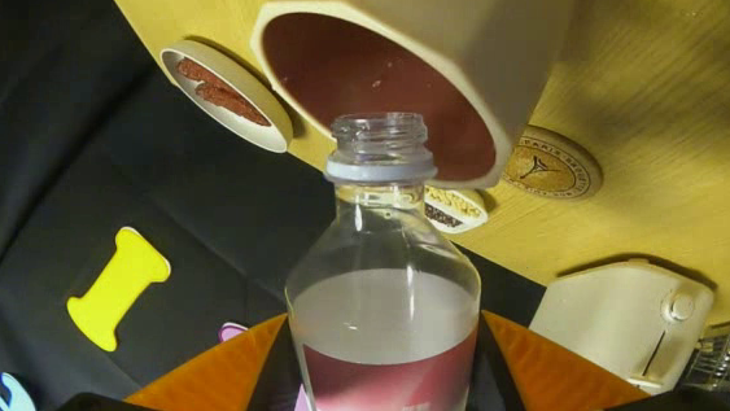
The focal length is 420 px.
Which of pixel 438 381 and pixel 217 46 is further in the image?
pixel 217 46

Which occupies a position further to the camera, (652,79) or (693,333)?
(693,333)

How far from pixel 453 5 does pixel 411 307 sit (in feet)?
0.280

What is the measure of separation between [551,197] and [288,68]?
0.268 metres

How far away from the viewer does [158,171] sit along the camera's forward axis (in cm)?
80.4

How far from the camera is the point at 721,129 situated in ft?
0.534

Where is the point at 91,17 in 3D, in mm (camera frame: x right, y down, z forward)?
(-622, -444, 708)

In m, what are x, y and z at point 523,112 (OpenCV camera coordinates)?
(0.038, -0.025, 0.095)

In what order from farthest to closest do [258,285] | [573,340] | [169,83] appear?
[169,83] → [258,285] → [573,340]

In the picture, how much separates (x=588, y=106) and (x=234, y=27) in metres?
0.322

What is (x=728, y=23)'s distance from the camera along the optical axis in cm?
10.8

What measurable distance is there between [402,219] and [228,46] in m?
0.373

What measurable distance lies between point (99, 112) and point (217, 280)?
0.570m

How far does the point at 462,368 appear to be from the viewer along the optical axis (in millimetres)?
121

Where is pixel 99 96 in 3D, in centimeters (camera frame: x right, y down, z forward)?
(-64.0, -26.9, 83.8)

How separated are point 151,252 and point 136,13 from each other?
0.507 meters

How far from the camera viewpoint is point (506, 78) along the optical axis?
85mm

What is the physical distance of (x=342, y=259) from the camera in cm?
11.7

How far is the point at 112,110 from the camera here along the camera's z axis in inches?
35.07

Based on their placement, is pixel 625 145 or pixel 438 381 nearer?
pixel 438 381

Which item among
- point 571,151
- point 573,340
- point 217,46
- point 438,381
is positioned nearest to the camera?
point 438,381

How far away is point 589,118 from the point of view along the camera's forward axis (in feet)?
0.727

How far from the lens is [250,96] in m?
0.453
